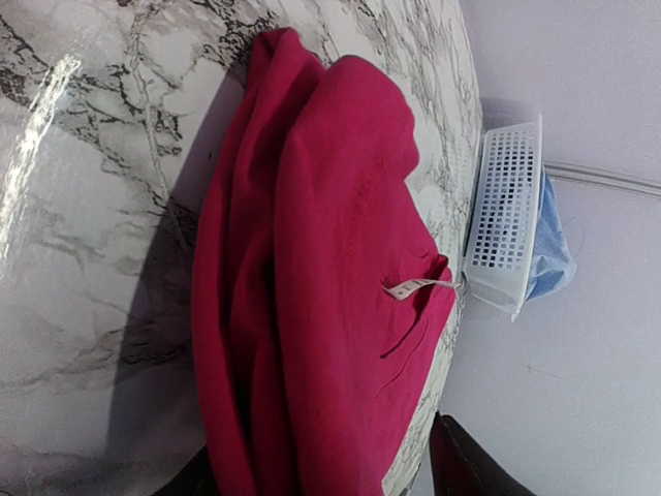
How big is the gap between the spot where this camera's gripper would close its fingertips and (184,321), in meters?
0.06

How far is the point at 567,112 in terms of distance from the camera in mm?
491

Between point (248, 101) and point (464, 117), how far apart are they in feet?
1.24

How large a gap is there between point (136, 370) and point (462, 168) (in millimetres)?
430

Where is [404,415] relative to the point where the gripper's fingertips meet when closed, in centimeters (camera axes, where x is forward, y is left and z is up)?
(17.5, -5.5, -8.2)

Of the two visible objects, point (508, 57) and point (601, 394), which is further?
point (601, 394)

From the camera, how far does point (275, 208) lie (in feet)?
0.27

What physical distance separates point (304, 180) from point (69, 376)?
0.250 ft

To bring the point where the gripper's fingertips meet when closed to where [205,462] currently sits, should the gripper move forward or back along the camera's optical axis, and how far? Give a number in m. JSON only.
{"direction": "back", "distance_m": 0.026}

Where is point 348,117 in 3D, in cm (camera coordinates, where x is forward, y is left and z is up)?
(9.7, -0.3, 4.1)

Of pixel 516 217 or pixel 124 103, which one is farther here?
pixel 516 217

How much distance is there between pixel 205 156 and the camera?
0.09m

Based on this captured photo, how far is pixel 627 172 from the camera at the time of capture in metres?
0.57

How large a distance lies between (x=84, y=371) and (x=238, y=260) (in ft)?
0.16

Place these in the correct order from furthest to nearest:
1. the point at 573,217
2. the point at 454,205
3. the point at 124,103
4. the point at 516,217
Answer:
the point at 573,217, the point at 516,217, the point at 454,205, the point at 124,103

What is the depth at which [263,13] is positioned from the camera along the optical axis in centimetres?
9.6

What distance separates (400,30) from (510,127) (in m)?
0.44

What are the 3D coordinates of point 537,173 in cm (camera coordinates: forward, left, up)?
(47.3, -31.3, 12.8)

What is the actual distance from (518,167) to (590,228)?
12.62 inches

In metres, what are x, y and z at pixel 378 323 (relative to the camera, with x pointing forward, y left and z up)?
(0.179, -0.022, -0.036)

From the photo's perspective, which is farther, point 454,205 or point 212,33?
point 454,205

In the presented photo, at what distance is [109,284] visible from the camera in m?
0.07

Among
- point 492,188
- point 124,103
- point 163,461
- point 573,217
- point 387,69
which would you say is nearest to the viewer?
point 124,103

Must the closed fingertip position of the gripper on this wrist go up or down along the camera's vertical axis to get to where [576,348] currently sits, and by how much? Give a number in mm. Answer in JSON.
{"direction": "down", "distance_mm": 146}

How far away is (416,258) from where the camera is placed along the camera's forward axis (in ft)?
0.76

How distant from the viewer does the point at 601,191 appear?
643 millimetres

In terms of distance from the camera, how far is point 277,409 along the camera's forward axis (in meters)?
0.07
